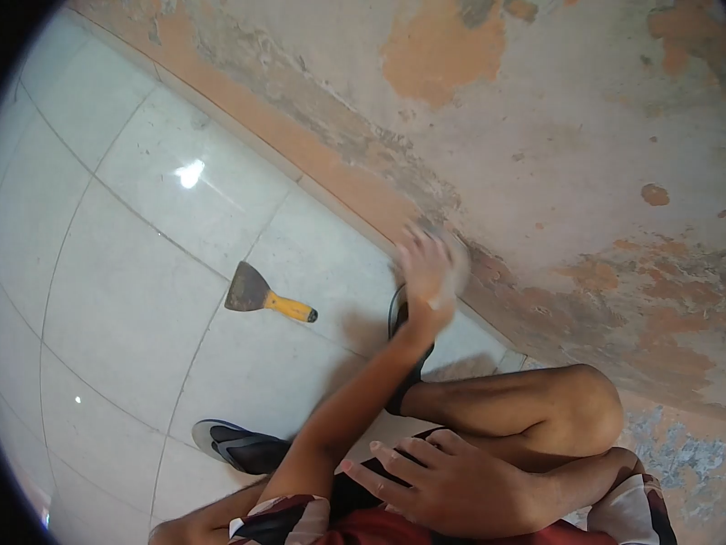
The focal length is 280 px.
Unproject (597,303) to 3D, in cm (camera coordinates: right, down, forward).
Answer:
(26.7, 3.5, 23.6)

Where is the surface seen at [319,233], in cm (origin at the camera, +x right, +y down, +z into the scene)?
(-8.6, -7.5, 54.0)

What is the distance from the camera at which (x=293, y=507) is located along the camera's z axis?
21.9 centimetres

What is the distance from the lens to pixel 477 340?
2.420 ft

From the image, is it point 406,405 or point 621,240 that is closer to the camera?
point 621,240

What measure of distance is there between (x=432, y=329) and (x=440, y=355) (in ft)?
1.032

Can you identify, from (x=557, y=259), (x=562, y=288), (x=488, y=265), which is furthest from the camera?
(x=488, y=265)

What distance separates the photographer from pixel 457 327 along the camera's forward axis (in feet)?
2.301

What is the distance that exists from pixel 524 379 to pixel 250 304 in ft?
1.597

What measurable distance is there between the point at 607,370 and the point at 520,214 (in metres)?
0.437

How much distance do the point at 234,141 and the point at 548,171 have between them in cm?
50.6

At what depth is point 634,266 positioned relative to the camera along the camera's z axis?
149 mm

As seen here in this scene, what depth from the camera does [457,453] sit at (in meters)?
0.200

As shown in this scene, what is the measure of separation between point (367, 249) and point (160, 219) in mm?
430

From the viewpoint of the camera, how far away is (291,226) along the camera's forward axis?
520mm

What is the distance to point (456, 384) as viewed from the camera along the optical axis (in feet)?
1.522

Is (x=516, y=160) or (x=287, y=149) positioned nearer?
(x=516, y=160)

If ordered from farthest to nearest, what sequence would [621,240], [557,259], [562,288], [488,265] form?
[488,265] → [562,288] → [557,259] → [621,240]

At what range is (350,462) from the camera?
0.737 feet

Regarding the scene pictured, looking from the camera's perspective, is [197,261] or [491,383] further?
[197,261]

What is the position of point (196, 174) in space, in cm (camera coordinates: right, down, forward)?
(-31.2, -17.9, 42.6)

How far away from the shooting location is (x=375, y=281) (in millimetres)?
602

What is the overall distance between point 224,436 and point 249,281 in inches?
13.20
